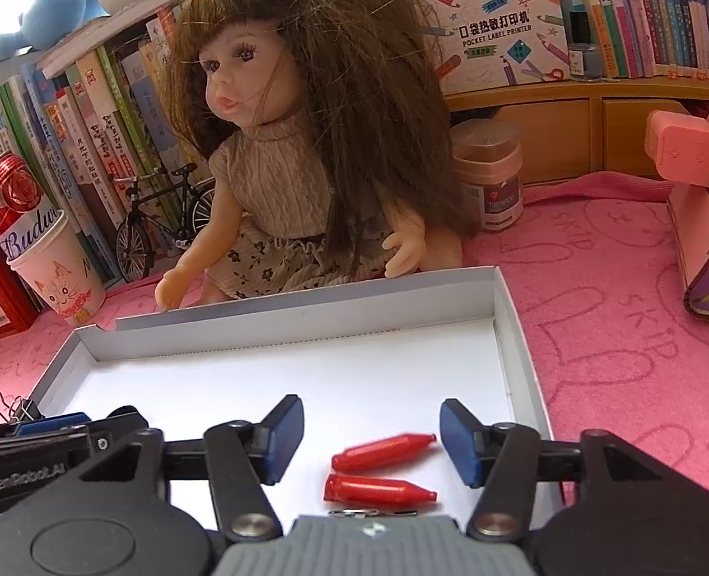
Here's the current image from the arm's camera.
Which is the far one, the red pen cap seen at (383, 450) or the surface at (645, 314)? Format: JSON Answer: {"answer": "surface at (645, 314)"}
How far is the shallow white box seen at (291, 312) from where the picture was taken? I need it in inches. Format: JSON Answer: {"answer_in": 9}
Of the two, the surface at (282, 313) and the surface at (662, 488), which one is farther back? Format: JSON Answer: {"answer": "surface at (282, 313)"}
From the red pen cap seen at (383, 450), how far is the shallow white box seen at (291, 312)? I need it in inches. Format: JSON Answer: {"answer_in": 4}
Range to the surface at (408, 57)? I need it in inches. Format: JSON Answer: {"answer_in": 8}
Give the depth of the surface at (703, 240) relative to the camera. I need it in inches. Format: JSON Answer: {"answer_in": 6}
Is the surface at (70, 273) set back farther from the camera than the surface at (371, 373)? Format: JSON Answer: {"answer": true}
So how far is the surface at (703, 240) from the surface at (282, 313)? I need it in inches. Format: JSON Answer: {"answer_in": 9}
